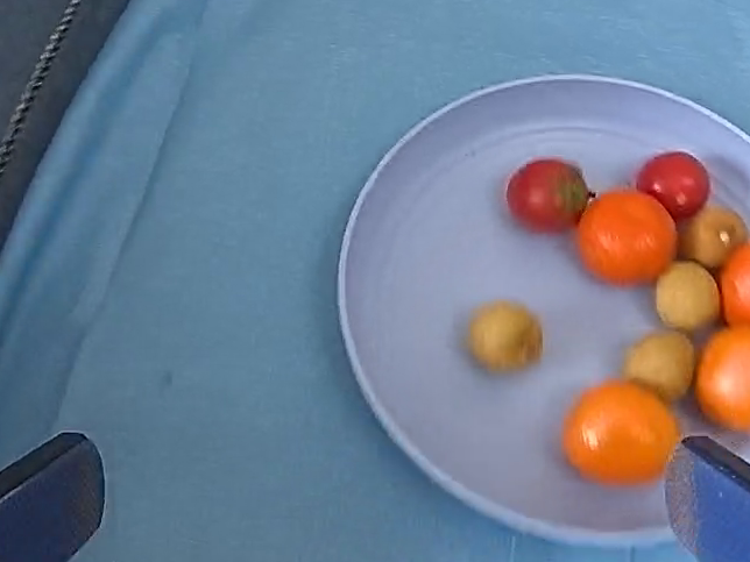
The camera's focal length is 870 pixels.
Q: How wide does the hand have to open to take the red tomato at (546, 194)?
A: 3.3 centimetres
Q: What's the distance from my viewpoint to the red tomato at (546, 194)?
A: 32.9 centimetres
